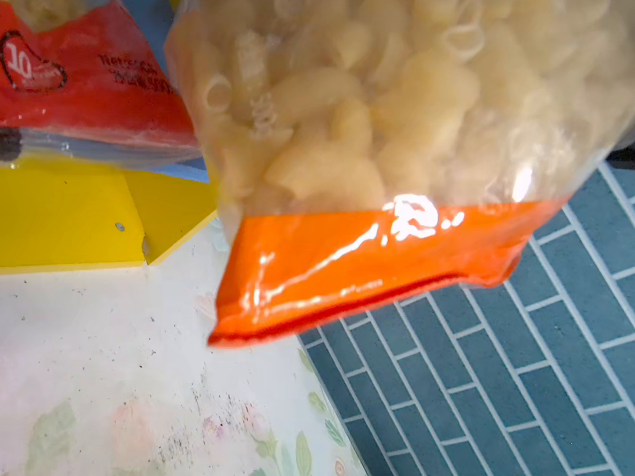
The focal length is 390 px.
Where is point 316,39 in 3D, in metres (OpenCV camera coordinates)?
(-0.002, -0.041, 0.093)

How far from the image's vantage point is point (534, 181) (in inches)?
4.23

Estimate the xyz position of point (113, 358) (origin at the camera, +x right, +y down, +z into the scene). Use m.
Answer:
(-0.171, 0.095, 0.287)

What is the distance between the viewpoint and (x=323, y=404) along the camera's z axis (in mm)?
545

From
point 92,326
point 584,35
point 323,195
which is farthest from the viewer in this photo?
point 92,326

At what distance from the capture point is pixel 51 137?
114 millimetres

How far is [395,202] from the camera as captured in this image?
9.1 cm

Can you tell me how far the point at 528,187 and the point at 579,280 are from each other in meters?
0.481

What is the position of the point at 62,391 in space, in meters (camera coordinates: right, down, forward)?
(-0.185, 0.104, 0.238)

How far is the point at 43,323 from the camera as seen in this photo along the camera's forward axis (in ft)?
0.819

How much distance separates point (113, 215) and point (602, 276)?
0.531 meters

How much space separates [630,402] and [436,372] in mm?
191

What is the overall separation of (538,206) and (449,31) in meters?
0.045

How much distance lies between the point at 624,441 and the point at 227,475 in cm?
46.2

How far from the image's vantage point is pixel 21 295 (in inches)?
9.62

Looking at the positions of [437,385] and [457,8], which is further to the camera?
[437,385]

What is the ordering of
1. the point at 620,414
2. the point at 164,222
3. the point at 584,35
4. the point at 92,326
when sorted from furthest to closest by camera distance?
the point at 620,414, the point at 164,222, the point at 92,326, the point at 584,35

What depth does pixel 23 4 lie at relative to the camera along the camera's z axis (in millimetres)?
120

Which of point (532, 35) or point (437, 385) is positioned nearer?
point (532, 35)

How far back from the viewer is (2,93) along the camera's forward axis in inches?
3.96

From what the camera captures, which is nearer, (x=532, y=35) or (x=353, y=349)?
(x=532, y=35)

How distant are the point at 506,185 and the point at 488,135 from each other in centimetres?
1.2

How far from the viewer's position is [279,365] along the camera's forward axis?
0.493m
